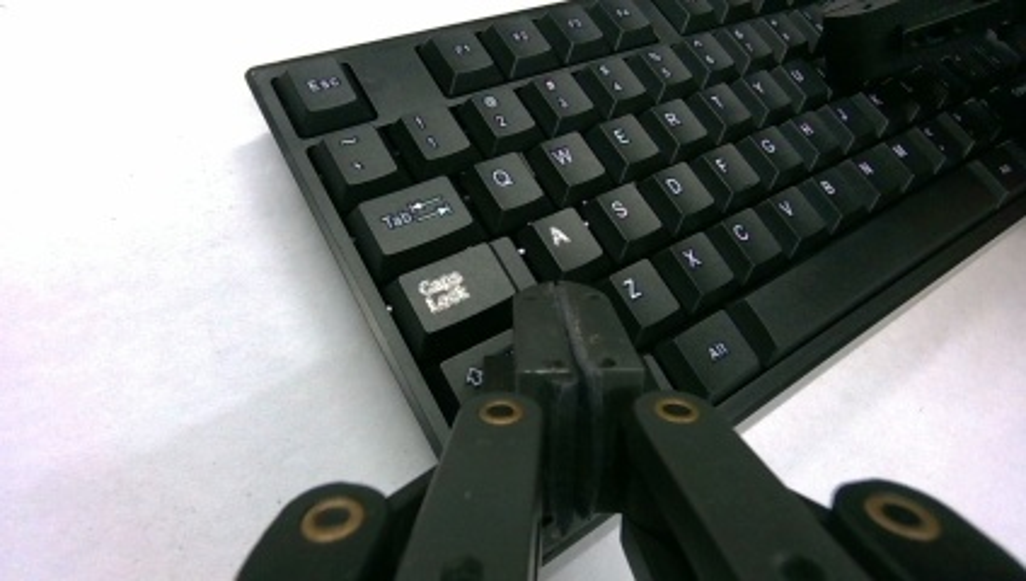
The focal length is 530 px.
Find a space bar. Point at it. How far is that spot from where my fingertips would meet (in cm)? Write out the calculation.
Where the fingertips would meet: at (561, 320), depth: about 11.2 cm
Space bar: at (831, 284), depth: about 13.3 cm
Ahead = object depth - fingertip depth = 13.3 - 11.2 = 2.1 cm
Right of the fingertips: about 7.1 cm
Down from the fingertips: about -0.8 cm
Total distance = sqrt(ahead^2 + right^2 + down^2) = sqrt(2.1^2 + 7.1^2 + (-0.8)^2) = 7.4 cm
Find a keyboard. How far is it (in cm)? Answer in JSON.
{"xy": [620, 146], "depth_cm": 13.3}
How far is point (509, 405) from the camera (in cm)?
6.7
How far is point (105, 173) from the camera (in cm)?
12.2
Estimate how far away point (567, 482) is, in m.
0.07
